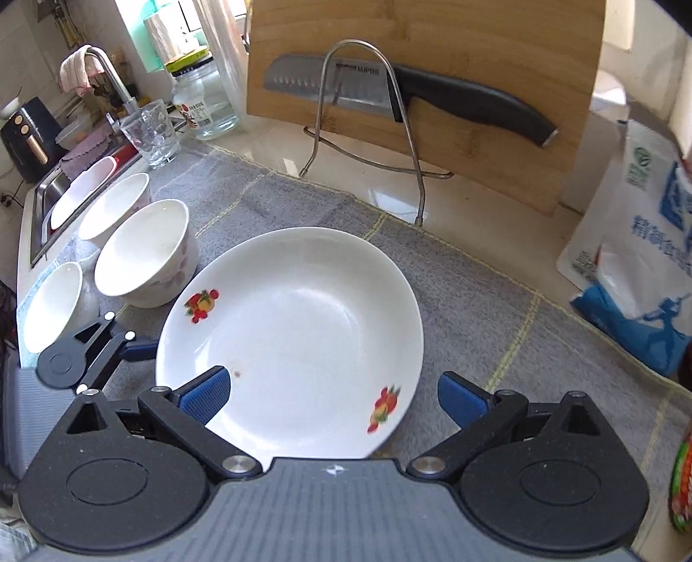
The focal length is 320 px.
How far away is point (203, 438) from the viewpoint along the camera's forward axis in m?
0.063

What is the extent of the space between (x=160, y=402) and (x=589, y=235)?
11.23 inches

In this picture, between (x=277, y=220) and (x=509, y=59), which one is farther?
(x=277, y=220)

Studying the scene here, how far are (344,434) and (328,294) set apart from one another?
0.101 metres

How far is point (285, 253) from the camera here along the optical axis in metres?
0.244

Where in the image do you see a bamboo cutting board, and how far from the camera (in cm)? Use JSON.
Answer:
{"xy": [432, 51], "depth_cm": 17.9}

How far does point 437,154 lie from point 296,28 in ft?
0.643

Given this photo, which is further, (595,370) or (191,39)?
(191,39)

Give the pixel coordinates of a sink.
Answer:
(65,181)

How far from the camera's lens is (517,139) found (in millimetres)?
170

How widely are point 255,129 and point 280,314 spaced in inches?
13.34

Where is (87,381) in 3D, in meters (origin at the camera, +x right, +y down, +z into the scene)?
(-0.165, 0.057, 0.164)

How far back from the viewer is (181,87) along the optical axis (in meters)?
0.379

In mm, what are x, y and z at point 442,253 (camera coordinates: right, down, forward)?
(86, -34, 244)

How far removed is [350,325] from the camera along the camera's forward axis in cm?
21.9

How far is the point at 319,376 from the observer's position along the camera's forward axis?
206 millimetres

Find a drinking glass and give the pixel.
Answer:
(152, 134)

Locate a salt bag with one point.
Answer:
(639, 267)

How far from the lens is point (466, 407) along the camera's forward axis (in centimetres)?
10.0

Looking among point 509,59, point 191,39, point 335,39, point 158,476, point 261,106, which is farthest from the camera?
point 191,39

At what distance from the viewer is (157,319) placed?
0.863ft

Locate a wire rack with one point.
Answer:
(367,108)

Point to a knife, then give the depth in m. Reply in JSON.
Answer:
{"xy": [389, 91], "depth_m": 0.206}
